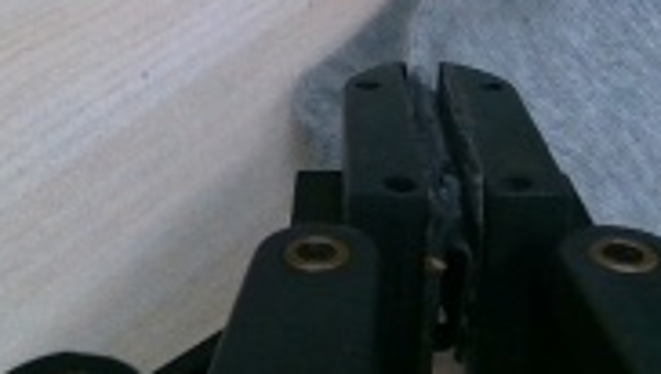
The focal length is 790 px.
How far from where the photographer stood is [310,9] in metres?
0.149

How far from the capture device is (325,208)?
0.087 metres

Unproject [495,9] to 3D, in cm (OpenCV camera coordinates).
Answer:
(2.8, -3.0, 13.0)

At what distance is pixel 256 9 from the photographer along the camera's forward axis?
148mm

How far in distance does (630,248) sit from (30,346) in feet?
0.294

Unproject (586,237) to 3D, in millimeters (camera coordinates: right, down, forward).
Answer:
(24, 5, 73)

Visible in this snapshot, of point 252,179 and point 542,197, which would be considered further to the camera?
point 252,179

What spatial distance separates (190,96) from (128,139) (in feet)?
0.043

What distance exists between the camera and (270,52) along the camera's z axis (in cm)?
14.5

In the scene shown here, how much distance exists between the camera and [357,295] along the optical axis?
0.221 ft

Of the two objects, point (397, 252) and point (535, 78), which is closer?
point (397, 252)

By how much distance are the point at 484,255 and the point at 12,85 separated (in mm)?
94

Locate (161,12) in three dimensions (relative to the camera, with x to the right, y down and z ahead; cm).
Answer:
(-3.1, -3.2, 14.5)

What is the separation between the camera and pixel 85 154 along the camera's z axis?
0.438 feet

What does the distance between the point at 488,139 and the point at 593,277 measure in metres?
0.022

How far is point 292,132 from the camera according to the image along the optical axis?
0.140 meters

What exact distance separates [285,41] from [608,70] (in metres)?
0.058

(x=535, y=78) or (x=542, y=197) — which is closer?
(x=542, y=197)

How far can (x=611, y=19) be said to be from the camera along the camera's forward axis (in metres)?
0.134

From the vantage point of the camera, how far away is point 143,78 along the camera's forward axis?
0.140m

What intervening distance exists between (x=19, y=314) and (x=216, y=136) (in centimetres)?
4.1
